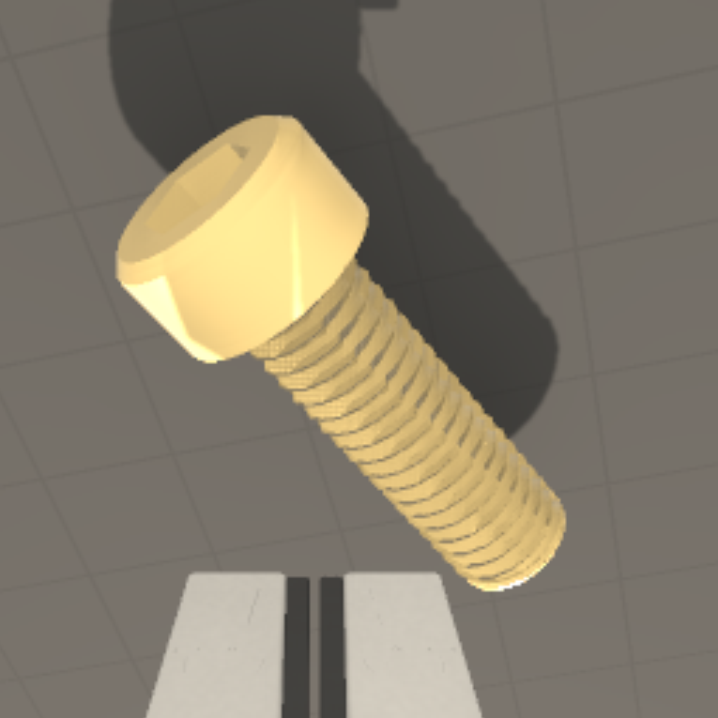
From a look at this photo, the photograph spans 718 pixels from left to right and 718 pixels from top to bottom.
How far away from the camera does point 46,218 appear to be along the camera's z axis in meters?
0.13

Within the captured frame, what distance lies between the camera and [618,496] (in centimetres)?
16.0

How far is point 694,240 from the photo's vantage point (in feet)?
0.45

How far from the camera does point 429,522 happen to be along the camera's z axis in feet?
0.45

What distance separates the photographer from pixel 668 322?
0.14 metres

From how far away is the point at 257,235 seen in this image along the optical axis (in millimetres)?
109

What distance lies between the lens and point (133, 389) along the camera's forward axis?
5.83 inches

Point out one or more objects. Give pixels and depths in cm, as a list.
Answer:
- bolt (339,344): 12.3 cm
